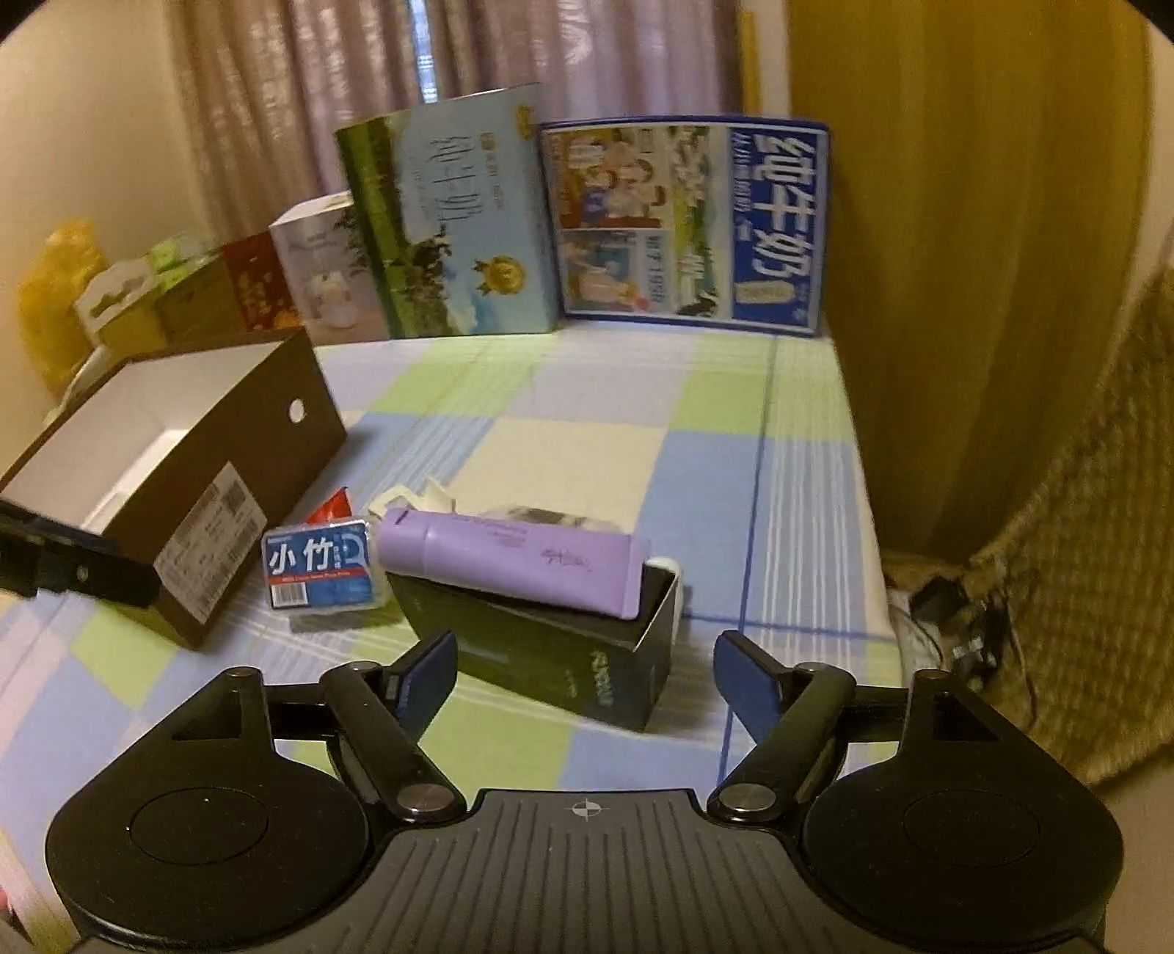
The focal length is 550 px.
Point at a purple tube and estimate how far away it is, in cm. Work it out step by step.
Location: (577, 568)
Edges: (377, 532), (640, 579)
Apparent size = √((640 − 377)² + (579 − 532)²) = 267 px
True size ≈ 11.2 cm
Depth = focal length × true size ÷ apparent size = 550 × 11.2 ÷ 267 = 23.1 cm
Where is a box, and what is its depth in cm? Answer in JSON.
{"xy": [446, 180], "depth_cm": 47.0}
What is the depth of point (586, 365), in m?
0.522
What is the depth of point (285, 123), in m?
1.193
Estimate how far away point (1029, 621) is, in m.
0.568
